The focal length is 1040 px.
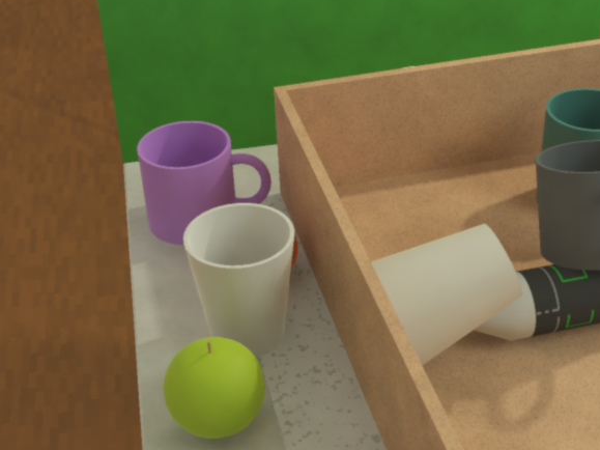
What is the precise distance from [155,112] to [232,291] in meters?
0.576

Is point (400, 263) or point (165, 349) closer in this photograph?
point (400, 263)

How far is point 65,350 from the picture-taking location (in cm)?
189.1

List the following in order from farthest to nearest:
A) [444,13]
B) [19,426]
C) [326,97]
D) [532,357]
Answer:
[19,426], [444,13], [326,97], [532,357]

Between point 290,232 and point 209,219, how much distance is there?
0.074 m

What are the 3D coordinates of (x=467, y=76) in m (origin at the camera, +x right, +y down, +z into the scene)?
(0.165, -0.146, 1.021)

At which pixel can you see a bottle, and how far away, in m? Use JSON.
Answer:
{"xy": [562, 302], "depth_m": 0.830}

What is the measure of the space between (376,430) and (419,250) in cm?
14.0

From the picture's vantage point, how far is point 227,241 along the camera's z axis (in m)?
0.869

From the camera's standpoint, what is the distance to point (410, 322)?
75.7 centimetres

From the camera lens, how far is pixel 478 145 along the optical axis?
3.515ft

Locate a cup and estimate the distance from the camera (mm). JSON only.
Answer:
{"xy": [448, 287], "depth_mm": 762}

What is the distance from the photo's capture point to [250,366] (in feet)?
2.512

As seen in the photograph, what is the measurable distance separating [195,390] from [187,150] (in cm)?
34.2

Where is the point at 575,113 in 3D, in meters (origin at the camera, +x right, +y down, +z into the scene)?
(0.266, -0.108, 1.006)

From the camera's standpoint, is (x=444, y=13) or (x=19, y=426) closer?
(x=444, y=13)

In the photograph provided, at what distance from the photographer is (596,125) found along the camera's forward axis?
100.9cm

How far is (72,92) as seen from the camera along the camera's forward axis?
2.714m

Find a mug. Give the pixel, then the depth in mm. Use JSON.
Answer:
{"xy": [192, 184], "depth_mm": 951}

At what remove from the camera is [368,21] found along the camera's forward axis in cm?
130.9
